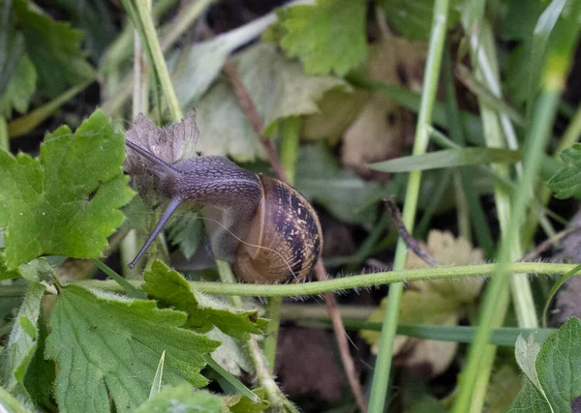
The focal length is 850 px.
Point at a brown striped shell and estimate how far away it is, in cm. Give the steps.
Position in the image: (280, 237)
Endpoints: (267, 282), (292, 188)
Size in the image = √((292 − 267)² + (282 − 188)²) = 97 px
Actual size ≈ 2.7 cm
Distance = focal length × actual size ÷ size in the image = 850 × 2.7 ÷ 97 = 23.7 cm
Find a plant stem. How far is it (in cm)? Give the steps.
Position in the image: (337, 281)
Endpoints: (0, 293), (573, 266)
Size in the image = √((573 − 0)² + (293 − 266)²) = 574 px
Actual size ≈ 13.8 cm
Distance = focal length × actual size ÷ size in the image = 850 × 13.8 ÷ 574 = 20.4 cm
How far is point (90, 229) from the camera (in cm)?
20.0
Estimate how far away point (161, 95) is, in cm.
23.7
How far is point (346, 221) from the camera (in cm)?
29.5
